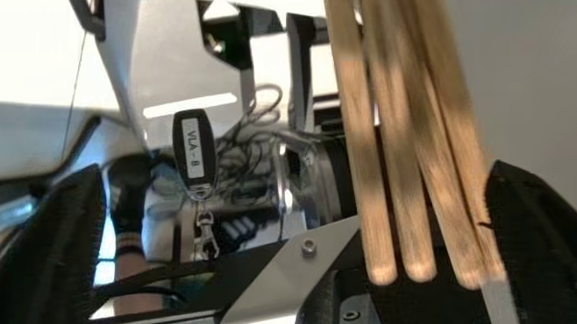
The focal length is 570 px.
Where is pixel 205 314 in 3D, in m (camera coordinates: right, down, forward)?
(-0.050, 0.091, 0.330)

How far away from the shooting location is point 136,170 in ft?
4.190

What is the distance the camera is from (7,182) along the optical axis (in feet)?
4.208

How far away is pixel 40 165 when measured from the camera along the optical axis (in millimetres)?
1246

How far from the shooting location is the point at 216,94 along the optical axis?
736 mm

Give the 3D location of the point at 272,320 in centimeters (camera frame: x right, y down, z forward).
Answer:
(-1.0, 9.5, 33.2)

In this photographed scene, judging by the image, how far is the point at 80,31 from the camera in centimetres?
95.4

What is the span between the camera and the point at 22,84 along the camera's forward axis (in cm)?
102.6

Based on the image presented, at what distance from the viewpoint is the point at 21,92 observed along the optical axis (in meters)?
1.043

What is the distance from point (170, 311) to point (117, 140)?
0.942 meters

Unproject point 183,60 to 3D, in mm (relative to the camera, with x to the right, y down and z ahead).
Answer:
(-124, -117, 670)

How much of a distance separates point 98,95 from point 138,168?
24.2 cm

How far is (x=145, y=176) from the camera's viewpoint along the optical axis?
1297 millimetres

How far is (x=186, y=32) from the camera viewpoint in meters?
0.633
